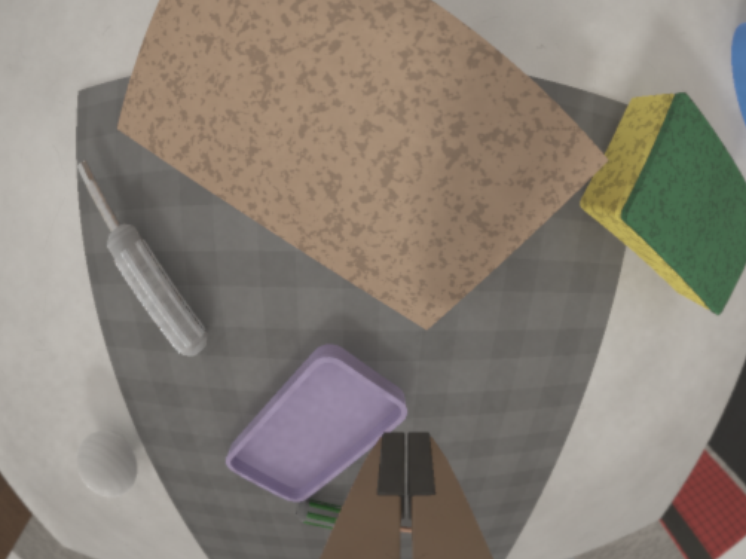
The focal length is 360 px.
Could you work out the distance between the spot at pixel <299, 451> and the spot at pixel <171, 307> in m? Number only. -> 0.094
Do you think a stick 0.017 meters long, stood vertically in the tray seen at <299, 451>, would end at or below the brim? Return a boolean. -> False
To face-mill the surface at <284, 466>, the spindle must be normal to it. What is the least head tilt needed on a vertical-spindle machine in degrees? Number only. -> 0
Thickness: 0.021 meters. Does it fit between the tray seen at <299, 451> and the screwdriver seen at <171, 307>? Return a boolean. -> True
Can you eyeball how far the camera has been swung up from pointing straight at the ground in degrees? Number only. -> 19
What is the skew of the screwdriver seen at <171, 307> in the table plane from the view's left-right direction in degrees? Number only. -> 60
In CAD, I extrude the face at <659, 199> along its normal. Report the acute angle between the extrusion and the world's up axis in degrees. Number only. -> 0
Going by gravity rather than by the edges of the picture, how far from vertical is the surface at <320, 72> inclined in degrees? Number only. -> 70
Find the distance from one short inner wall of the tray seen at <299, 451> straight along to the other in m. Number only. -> 0.089
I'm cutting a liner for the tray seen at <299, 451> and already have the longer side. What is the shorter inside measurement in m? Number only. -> 0.044
